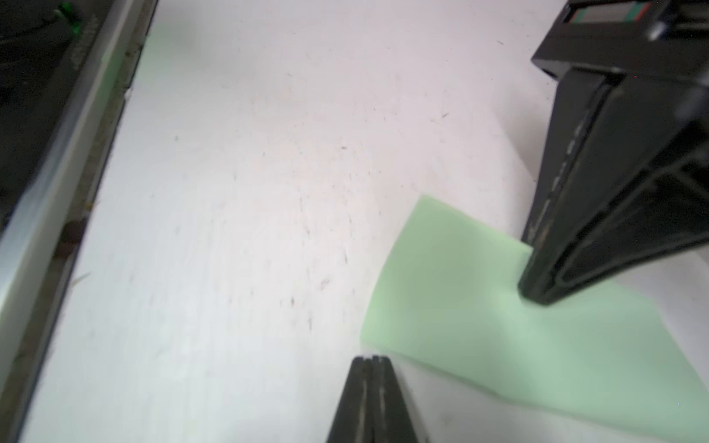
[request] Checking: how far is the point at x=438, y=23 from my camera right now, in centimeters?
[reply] 23.6 centimeters, roughly.
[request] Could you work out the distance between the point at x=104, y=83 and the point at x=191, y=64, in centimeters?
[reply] My estimate is 4.4 centimeters.
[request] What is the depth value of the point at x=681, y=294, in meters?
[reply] Depth: 0.130 meters.
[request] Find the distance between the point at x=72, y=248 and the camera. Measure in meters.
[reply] The depth is 0.116 meters.
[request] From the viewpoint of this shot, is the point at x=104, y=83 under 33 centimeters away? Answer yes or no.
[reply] Yes
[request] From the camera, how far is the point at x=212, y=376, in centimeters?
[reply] About 9.8 centimeters from the camera.
